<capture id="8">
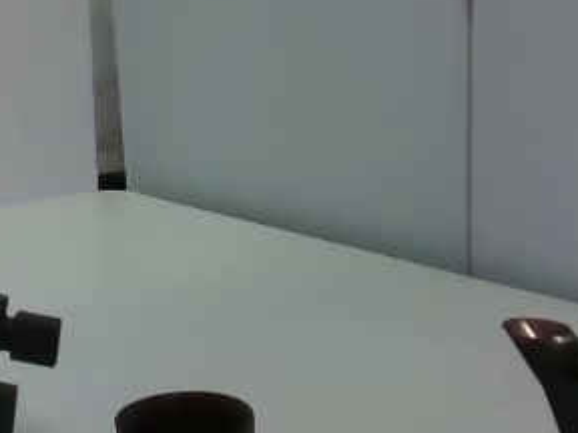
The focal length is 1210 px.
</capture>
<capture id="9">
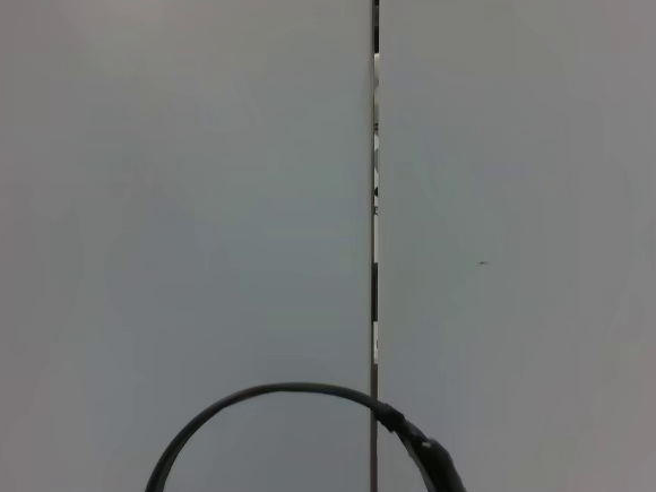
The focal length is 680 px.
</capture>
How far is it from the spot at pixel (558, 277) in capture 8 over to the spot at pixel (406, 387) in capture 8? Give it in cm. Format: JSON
{"estimate_cm": 18.2}
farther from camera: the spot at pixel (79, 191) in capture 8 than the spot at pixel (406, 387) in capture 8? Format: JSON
{"estimate": true}
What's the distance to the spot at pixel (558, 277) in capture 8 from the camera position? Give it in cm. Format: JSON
{"estimate_cm": 70.2}
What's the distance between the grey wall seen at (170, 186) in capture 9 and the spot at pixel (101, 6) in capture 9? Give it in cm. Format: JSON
{"estimate_cm": 15.0}
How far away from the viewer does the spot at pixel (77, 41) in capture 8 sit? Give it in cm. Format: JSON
{"estimate_cm": 96.7}
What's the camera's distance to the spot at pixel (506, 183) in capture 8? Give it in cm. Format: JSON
{"estimate_cm": 71.9}
